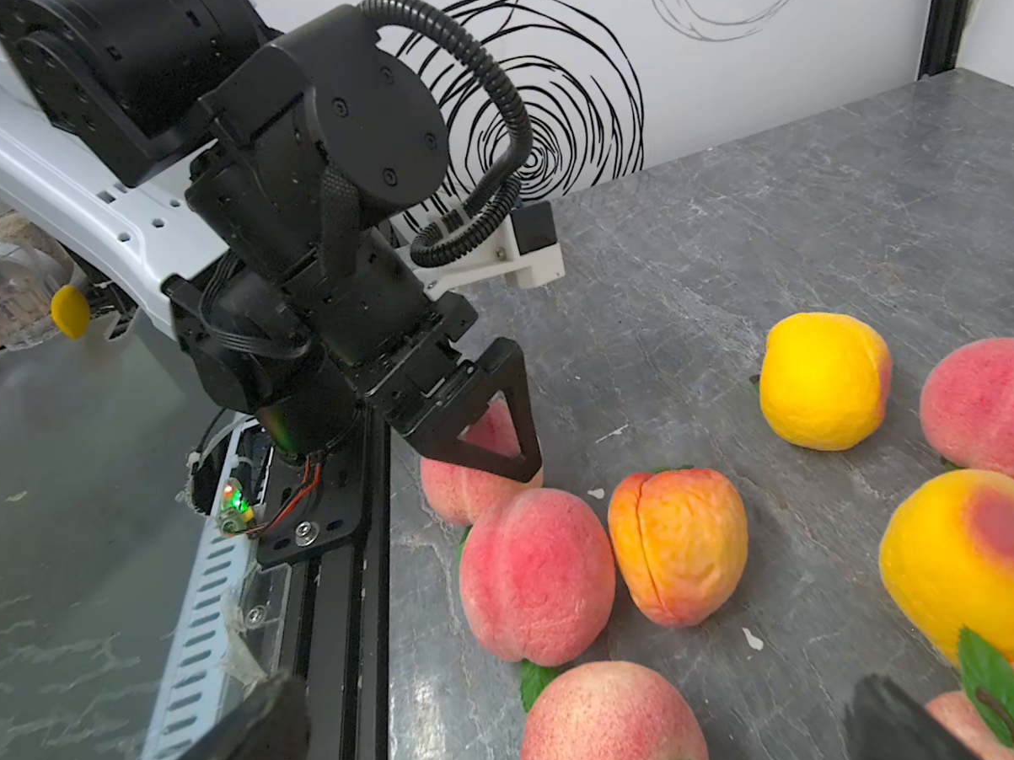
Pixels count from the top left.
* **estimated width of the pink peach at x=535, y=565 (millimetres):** 74
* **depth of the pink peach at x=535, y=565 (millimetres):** 257
